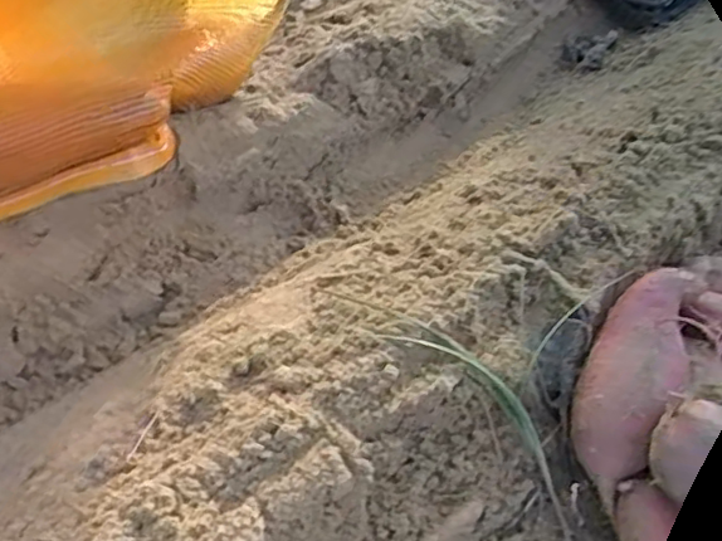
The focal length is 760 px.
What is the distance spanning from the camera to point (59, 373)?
559 millimetres

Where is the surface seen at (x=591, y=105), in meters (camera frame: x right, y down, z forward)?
(0.204, -0.146, 0.674)

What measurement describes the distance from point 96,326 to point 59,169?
0.13 m

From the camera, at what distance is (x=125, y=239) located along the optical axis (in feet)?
1.93

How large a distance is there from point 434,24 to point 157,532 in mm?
517

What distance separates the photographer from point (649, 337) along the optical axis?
454 millimetres

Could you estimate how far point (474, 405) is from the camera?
0.46 meters

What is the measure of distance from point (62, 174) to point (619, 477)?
0.45 meters

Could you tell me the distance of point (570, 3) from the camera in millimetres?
748

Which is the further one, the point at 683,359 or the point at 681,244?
the point at 681,244

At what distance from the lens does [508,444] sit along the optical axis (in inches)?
18.15

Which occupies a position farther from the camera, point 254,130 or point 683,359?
point 254,130

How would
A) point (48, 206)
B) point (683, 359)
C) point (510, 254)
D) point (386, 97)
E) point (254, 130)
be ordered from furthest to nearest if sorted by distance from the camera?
point (386, 97) → point (254, 130) → point (48, 206) → point (510, 254) → point (683, 359)

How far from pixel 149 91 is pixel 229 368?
21.5cm

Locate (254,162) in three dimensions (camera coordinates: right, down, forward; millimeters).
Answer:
(-87, -88, 627)

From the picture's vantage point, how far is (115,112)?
568mm

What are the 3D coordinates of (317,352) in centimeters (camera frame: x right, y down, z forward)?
(-2.7, 5.2, 48.0)

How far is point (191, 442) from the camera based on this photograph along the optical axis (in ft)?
1.48

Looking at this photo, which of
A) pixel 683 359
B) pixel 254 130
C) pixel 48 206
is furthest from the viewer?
pixel 254 130

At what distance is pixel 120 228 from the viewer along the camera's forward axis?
58.1 centimetres

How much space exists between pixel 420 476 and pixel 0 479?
0.886 ft

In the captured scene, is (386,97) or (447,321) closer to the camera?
(447,321)

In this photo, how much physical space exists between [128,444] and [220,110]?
0.29 meters
